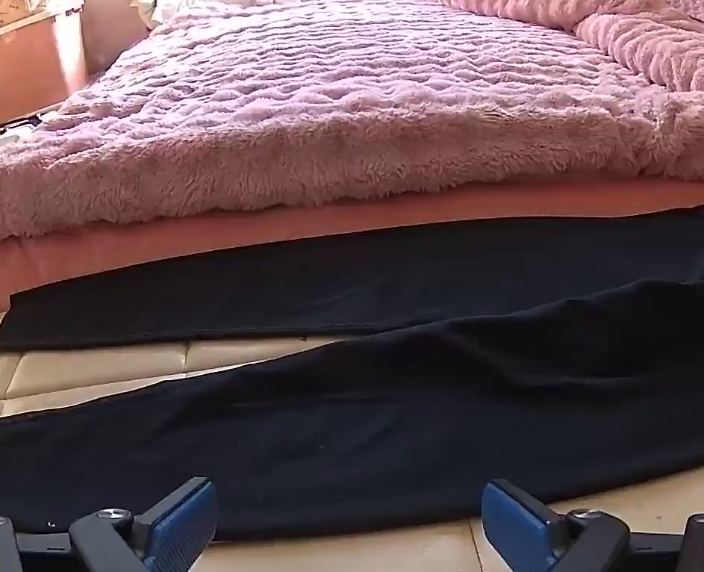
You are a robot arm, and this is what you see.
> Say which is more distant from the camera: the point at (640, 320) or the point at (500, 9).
It would be the point at (500, 9).
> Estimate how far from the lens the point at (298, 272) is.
Around 0.57 m.
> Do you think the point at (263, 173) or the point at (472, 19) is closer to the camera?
Should be the point at (263, 173).
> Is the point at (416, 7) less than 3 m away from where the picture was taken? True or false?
true
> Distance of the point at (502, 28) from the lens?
Roughly 1.47 m.
